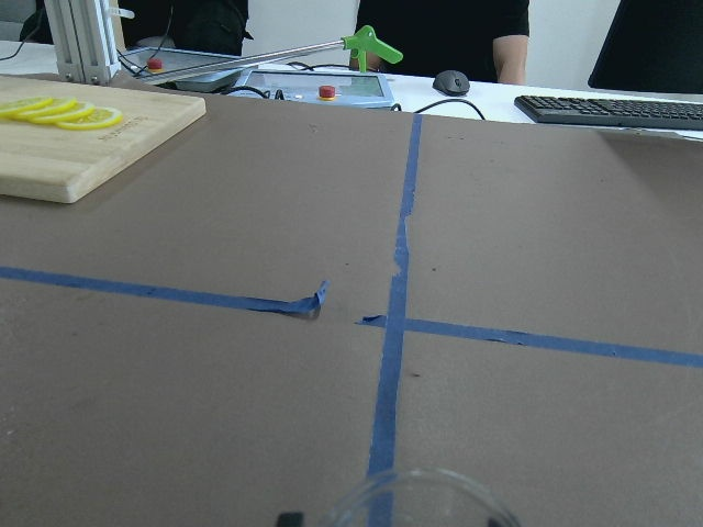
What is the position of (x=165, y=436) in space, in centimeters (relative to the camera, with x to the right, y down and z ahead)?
(-7.6, 7.1, 20.5)

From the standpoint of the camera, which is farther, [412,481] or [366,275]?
[366,275]

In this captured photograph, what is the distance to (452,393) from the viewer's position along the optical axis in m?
0.23

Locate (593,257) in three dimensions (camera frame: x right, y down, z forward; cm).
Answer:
(16.5, -0.3, 34.8)

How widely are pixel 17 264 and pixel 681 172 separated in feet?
1.85

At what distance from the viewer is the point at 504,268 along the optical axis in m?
0.33

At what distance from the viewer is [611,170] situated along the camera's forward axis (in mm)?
491

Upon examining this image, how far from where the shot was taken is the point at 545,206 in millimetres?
412

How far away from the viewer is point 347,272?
0.31 m

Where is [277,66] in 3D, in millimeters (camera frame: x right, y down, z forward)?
(-164, -426, 1105)

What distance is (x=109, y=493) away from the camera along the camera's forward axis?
183 mm

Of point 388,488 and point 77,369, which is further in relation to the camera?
point 77,369

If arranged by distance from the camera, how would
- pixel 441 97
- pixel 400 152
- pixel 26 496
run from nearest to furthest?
pixel 26 496
pixel 400 152
pixel 441 97

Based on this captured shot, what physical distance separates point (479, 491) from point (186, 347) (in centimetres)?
14.9

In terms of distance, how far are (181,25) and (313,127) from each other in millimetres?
1171

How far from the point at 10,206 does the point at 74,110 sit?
0.15 m

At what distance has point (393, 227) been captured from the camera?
0.37 m

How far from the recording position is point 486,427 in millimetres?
219

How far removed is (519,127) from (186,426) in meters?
0.51

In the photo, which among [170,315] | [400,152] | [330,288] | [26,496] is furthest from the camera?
[400,152]

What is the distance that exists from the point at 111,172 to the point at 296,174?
147 millimetres

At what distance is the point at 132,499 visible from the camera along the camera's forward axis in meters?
0.18

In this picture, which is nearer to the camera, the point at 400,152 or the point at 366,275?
the point at 366,275
